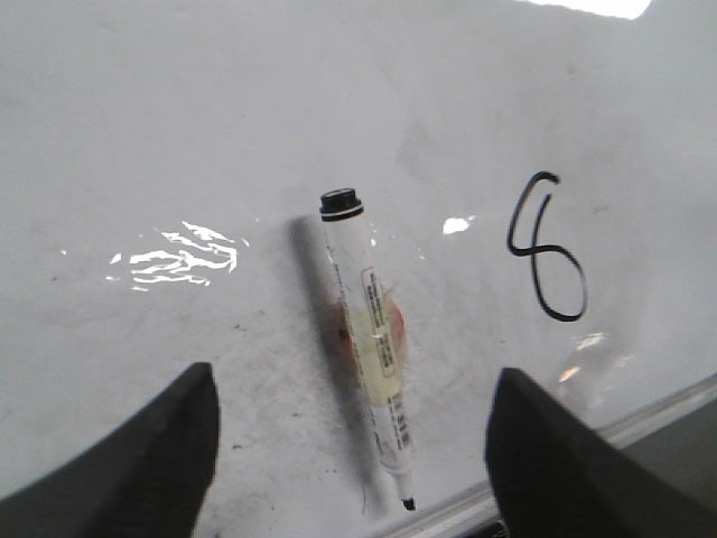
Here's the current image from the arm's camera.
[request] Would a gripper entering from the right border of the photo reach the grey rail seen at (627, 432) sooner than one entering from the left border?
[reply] yes
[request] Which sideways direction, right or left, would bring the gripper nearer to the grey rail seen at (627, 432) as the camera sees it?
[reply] right
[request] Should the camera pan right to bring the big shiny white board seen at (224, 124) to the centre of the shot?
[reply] no
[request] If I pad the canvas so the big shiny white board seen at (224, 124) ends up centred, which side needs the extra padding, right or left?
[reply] left
